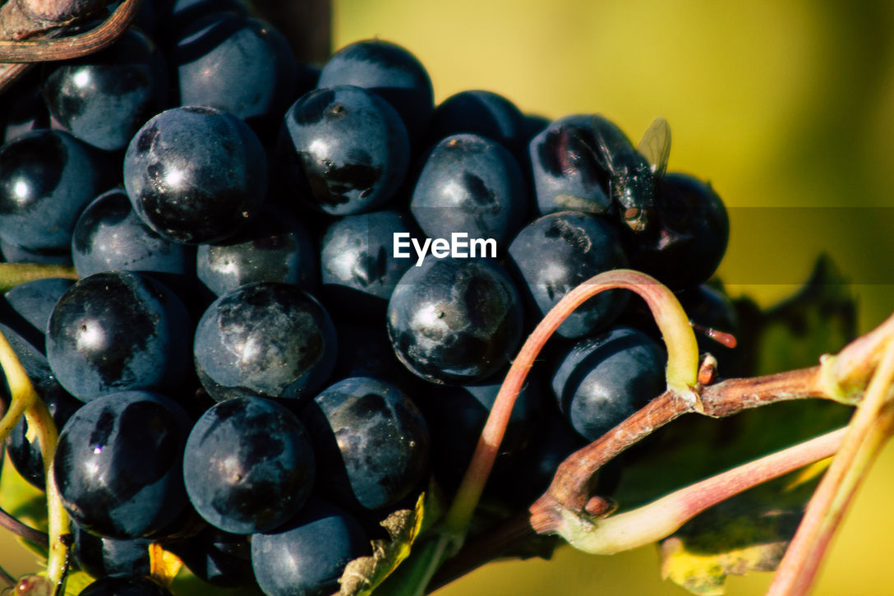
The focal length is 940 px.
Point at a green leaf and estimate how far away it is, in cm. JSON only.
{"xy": [736, 535], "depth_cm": 11.4}
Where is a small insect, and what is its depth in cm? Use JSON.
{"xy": [632, 168], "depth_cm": 10.7}
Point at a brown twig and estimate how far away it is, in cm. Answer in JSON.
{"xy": [654, 419], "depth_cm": 8.9}
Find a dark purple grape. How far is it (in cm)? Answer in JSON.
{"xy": [123, 464], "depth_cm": 8.5}
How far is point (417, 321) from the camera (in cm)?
9.3
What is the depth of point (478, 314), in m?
0.093
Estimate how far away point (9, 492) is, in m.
0.118
